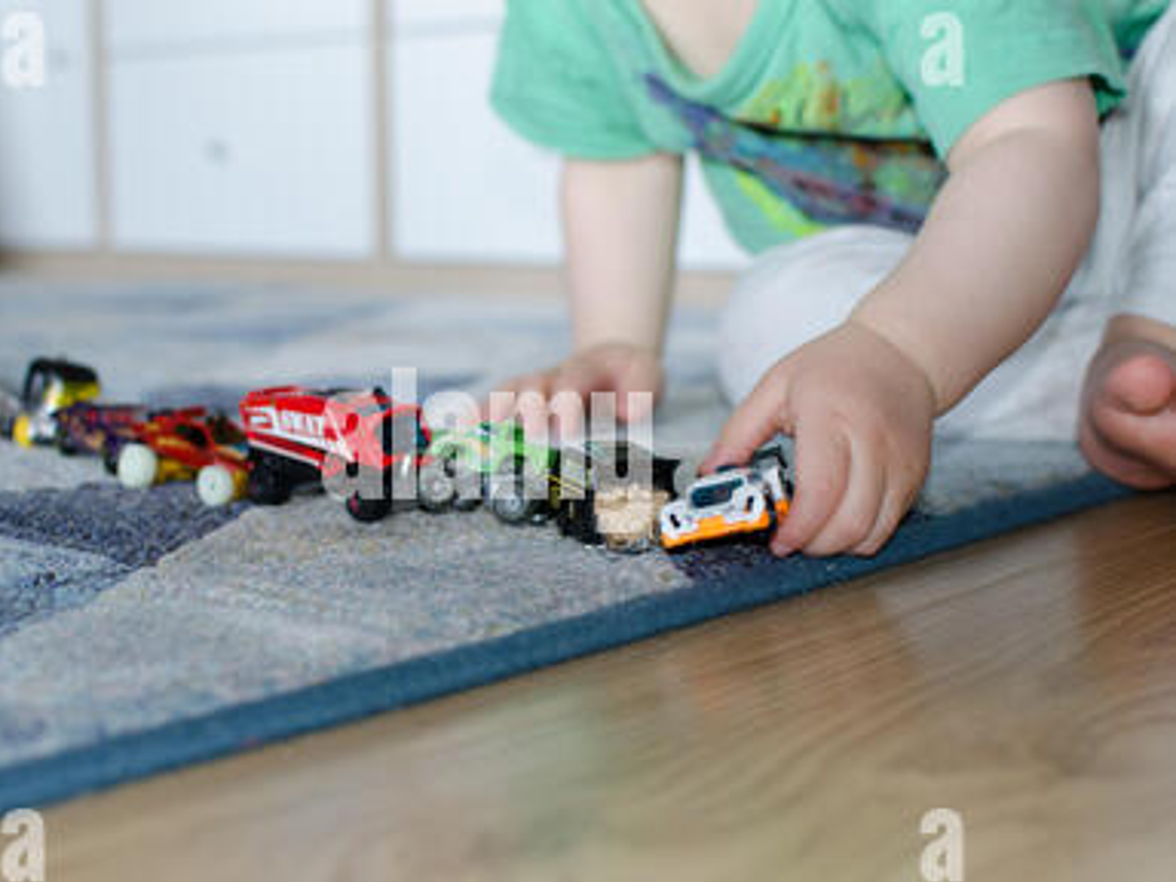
Need to know if the surface at <874, 93> is further from the camera than the toy truck at <335, 445>. Write 1 for yes and 0 for no.
1

does the green toy car at <488, 470> exceed 1000 mm in distance from the camera
Write 1 for yes and 0 for no.
0

What depth would a depth sensor at the camera report for the surface at <868, 503>, in millimetres? Leave out the unit.
773

I'd like to know the distance between the toy truck at <335, 445> and the green toy car at <488, 470>. (in millimetres) Leave out the unit.
61

The surface at <298, 739> closer than the surface at <1055, 102>? Write 1 for yes and 0 for no.
1

What is the Euclidean distance between the surface at <874, 93> and the surface at <298, 739>, in millimetres? Leave out the unit.
515

What's the 3D distance the surface at <868, 503> to the surface at <1055, 102>, in millimetres? Leave out the unit.
209

